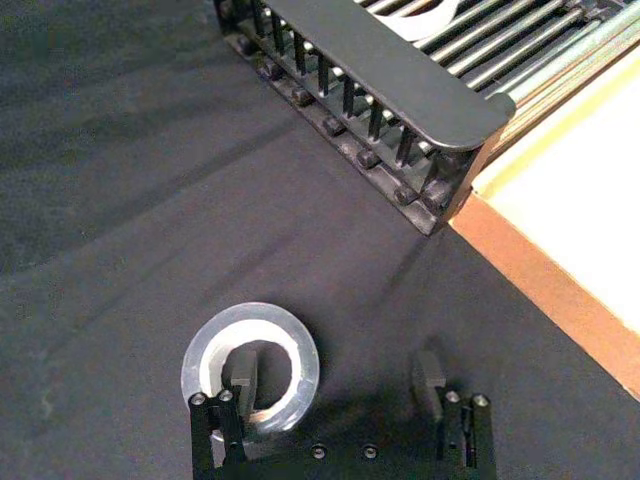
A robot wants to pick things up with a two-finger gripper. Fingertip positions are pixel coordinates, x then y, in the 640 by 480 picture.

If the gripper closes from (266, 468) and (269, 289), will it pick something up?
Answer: Yes

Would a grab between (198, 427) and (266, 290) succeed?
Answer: Yes

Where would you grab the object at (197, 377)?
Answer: [[206, 429], [309, 306]]

